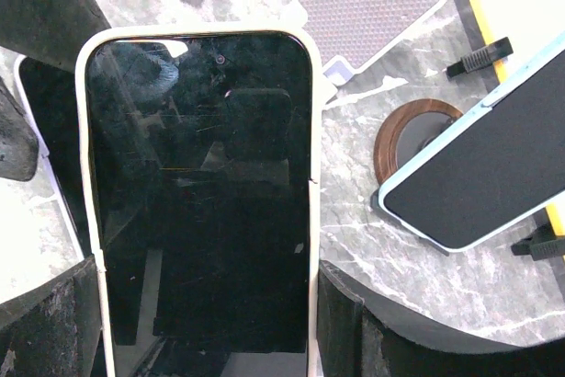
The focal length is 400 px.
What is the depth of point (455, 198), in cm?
24.9
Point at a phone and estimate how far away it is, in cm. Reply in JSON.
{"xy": [198, 106], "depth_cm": 12.2}
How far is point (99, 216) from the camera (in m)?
0.13
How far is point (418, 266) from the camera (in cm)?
29.4
